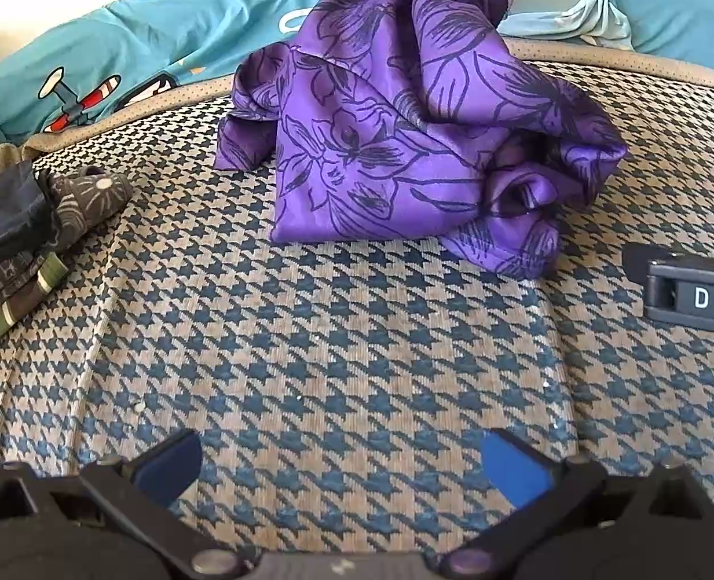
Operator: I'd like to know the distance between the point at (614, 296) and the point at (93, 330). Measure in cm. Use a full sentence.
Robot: The actual distance between the point at (614, 296) and the point at (93, 330) is close to 37.9 cm.
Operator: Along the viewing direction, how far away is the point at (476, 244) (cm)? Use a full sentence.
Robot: The point at (476, 244) lies at roughly 25.6 cm from the camera.
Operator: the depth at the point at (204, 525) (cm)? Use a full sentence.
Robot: The camera depth at the point at (204, 525) is 19.8 cm.
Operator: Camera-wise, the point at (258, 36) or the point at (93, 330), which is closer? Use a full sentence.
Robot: Comparing how far the point at (258, 36) and the point at (93, 330) are from the camera, the nearer is the point at (93, 330).
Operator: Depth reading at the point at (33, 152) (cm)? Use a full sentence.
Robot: Looking through the camera, the point at (33, 152) is about 52.5 cm away.
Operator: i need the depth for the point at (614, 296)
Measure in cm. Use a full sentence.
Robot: The distance between the lens and the point at (614, 296) is 24.8 cm.
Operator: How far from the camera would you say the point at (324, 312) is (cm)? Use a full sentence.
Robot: The point at (324, 312) is at a depth of 27.4 cm.
